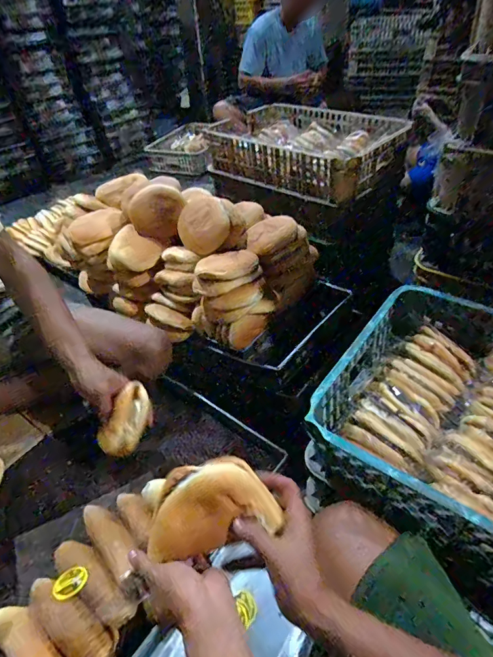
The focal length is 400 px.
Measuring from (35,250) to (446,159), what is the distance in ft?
5.041

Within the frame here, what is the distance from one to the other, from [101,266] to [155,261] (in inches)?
7.70

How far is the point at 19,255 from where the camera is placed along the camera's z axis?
72.1 cm

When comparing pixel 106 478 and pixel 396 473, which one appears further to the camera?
pixel 106 478

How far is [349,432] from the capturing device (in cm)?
67.7

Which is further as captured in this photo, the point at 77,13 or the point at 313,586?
the point at 77,13

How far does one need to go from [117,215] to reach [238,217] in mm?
359

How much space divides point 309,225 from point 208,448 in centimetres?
83.0

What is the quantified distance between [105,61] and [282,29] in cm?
107.2

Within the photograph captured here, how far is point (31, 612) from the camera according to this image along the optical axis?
21.12 inches

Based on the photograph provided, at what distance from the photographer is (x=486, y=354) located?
0.778m

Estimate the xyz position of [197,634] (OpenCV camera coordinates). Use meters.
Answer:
(-0.043, 0.271, 0.353)

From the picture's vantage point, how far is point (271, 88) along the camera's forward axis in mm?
2233

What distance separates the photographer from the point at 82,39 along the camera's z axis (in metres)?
2.293

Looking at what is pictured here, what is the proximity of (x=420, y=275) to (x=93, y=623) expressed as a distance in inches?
35.46

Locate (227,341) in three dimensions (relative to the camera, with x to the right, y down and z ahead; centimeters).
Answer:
(-4.6, 3.2, 94.3)

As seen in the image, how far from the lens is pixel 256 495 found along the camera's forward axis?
44.1 cm

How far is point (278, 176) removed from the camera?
1244 mm

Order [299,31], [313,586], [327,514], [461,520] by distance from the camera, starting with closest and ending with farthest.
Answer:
[313,586] → [461,520] → [327,514] → [299,31]

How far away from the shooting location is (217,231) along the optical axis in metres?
0.952

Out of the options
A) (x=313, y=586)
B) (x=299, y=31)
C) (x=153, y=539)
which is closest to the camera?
(x=313, y=586)

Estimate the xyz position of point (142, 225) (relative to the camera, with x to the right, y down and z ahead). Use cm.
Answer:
(-27.9, -27.7, 107.0)

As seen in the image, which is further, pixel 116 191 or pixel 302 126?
pixel 302 126
